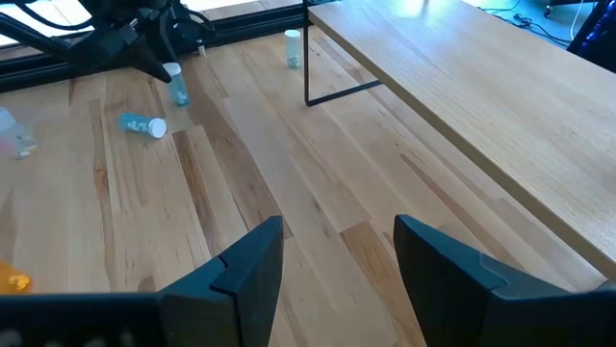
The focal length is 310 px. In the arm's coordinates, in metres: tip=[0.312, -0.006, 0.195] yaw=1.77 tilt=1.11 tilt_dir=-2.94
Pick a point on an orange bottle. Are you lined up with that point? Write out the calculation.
Orange bottle: at (15, 282)
Where the gripper would land, going straight down: below the picture
Offset right in the picture ≈ -0.293 m
Offset up in the picture ≈ 0.062 m
Picture right, in the arm's axes = (cos(yaw), sin(yaw)) = (cos(1.77), sin(1.77)) = (-0.198, 0.980)
Picture up, in the arm's axes = (-sin(yaw), cos(yaw)) = (-0.980, -0.198)
Move = offset right × picture right + offset up × picture up = -0.293 × (-0.198, 0.980) + 0.062 × (-0.980, -0.198) = (-0.003, -0.299) m
Goal = tip + move = (0.312, -0.006) + (-0.003, -0.299) = (0.309, -0.305) m
Length of the move = √((-0.003)² + (-0.299)²) = 0.299 m
Lined up (within 0.02 m)? 0.299 ≥ 0.02, so no
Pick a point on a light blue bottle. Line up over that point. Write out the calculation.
Light blue bottle: at (136, 123)
Where the gripper would land, going straight down: below the picture
Offset right in the picture ≈ -0.266 m
Offset up in the picture ≈ 0.290 m
Picture right, in the arm's axes = (cos(yaw), sin(yaw)) = (cos(1.77), sin(1.77)) = (-0.198, 0.980)
Picture up, in the arm's axes = (-sin(yaw), cos(yaw)) = (-0.980, -0.198)
Move = offset right × picture right + offset up × picture up = -0.266 × (-0.198, 0.980) + 0.290 × (-0.980, -0.198) = (-0.232, -0.318) m
Goal = tip + move = (0.312, -0.006) + (-0.232, -0.318) = (0.080, -0.324) m
Length of the move = √((-0.232)² + (-0.318)²) = 0.394 m
Lined up to begin with (within 0.02 m)? 0.394 ≥ 0.02, so no
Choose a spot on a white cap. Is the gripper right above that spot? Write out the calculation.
White cap: at (157, 126)
Where the gripper would land, going straight down: below the picture
Offset right in the picture ≈ -0.232 m
Offset up in the picture ≈ 0.282 m
Picture right, in the arm's axes = (cos(yaw), sin(yaw)) = (cos(1.77), sin(1.77)) = (-0.198, 0.980)
Picture up, in the arm's axes = (-sin(yaw), cos(yaw)) = (-0.980, -0.198)
Move = offset right × picture right + offset up × picture up = -0.232 × (-0.198, 0.980) + 0.282 × (-0.980, -0.198) = (-0.230, -0.283) m
Goal = tip + move = (0.312, -0.006) + (-0.230, -0.283) = (0.082, -0.289) m
Length of the move = √((-0.230)² + (-0.283)²) = 0.365 m
Lined up (within 0.02 m)? 0.365 ≥ 0.02, so no
